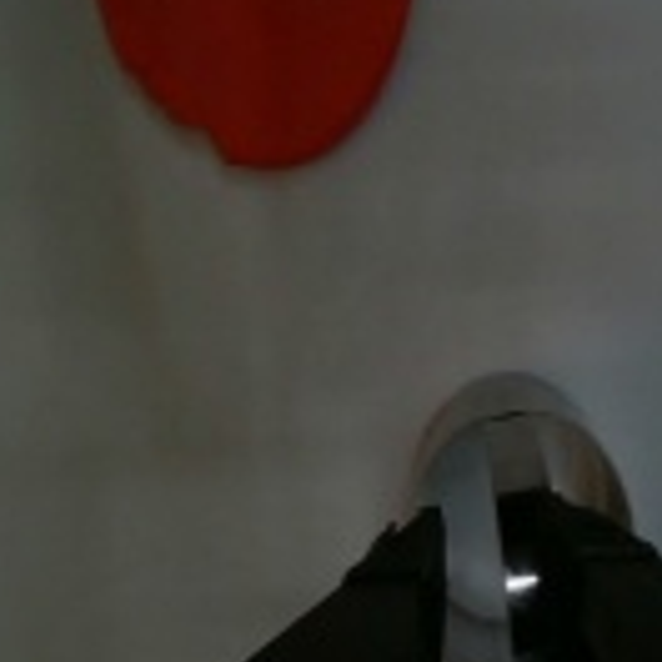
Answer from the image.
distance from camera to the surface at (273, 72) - 19.6 cm
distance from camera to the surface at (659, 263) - 19.2 cm
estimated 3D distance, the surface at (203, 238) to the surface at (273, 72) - 3.6 cm
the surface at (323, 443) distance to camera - 20.9 cm
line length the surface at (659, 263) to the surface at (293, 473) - 10.4 cm
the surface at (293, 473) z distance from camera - 21.1 cm
